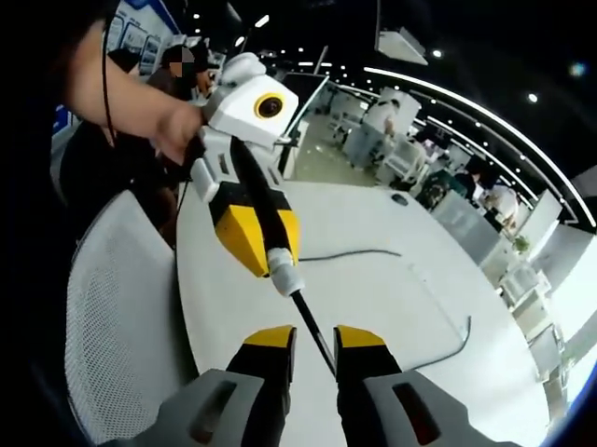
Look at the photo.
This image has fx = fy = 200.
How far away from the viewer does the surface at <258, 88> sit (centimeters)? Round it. ~12 cm
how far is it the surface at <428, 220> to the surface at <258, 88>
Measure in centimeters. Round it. ~104 cm
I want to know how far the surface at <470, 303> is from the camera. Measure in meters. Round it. ~0.50 m
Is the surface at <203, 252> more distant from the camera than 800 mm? nope
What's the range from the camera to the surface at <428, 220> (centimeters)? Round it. ~91 cm
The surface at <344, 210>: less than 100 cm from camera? yep
